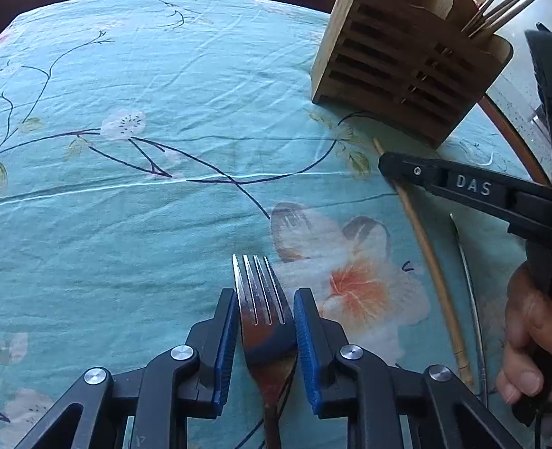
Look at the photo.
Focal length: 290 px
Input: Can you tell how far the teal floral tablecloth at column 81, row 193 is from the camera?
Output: ~5.9 inches
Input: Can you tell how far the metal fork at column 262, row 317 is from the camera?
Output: ~5.2 inches
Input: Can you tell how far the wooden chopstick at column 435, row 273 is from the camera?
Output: ~7.7 inches
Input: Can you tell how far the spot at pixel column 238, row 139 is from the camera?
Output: ~8.1 inches
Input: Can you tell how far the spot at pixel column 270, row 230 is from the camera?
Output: ~6.9 inches
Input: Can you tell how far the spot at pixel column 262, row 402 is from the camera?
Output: ~4.8 inches
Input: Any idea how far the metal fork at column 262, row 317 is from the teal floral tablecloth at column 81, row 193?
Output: ~4.9 inches
